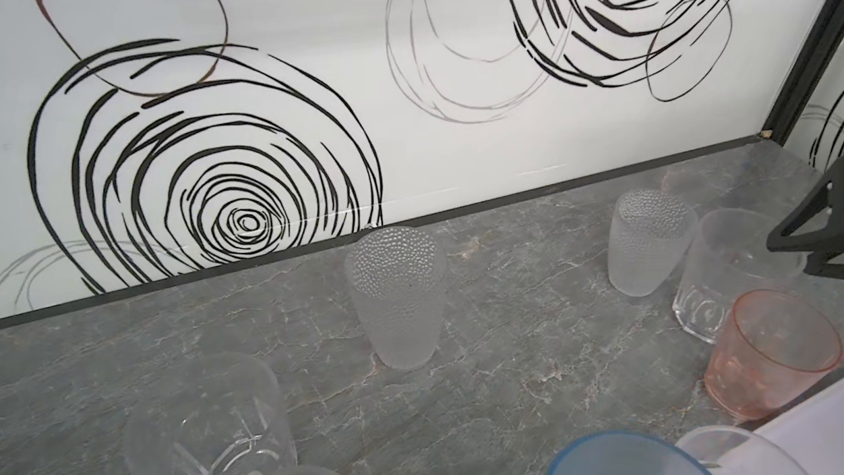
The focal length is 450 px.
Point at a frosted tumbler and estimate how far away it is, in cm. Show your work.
Location: (393, 260)
Endpoints: (395, 226), (395, 368)
Apparent size = 368 - 226 = 142 px
Actual size: about 11.1 cm
Distance = focal length * actual size / apparent size = 450 * 11.1 / 142 = 35.2 cm
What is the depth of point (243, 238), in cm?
50.1
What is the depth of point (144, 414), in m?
0.353
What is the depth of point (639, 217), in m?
0.434
